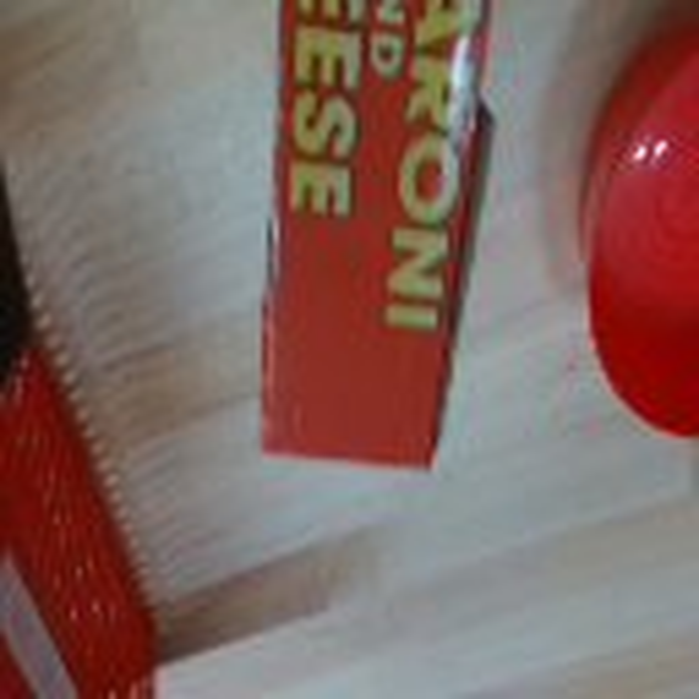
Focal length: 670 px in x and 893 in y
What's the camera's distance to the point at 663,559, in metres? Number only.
0.36
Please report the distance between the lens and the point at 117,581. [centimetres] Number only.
33
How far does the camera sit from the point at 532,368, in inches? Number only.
12
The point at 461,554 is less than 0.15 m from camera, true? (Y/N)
N
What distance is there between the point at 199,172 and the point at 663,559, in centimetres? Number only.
28
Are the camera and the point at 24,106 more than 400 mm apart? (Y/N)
N
